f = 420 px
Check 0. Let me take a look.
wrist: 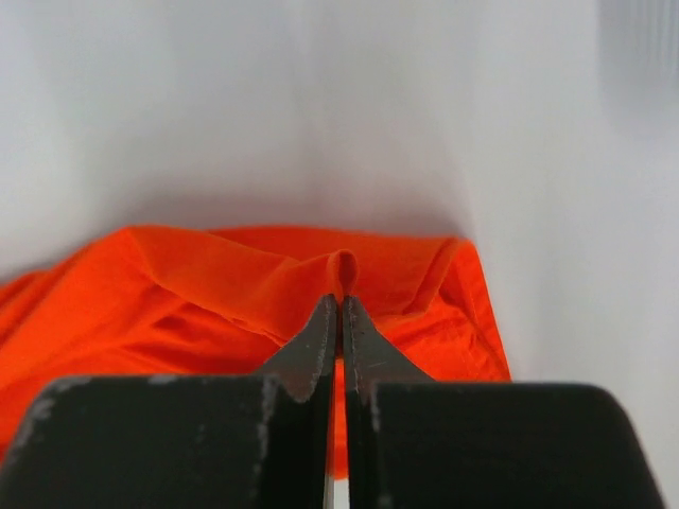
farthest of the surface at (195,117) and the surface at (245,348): surface at (245,348)
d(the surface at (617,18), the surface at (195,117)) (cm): 22.2
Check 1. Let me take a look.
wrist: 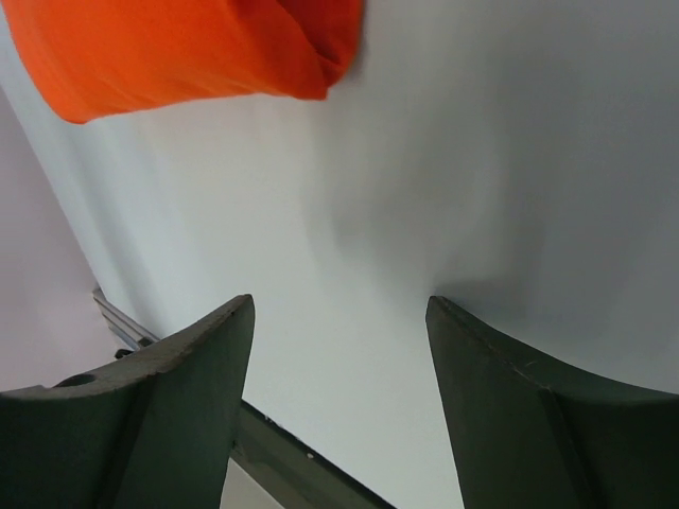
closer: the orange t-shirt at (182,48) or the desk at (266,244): orange t-shirt
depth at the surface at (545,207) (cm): 11.2
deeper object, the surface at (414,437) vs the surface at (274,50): surface at (414,437)
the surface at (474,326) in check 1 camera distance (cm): 10.9
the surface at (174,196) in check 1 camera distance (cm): 27.9
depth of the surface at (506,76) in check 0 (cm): 21.4
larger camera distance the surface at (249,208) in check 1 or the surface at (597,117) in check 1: surface at (249,208) in check 1
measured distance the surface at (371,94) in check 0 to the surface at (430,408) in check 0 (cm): 20.9
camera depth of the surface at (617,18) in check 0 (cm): 20.4
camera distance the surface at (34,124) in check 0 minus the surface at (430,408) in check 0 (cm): 19.3
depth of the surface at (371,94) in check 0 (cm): 21.8
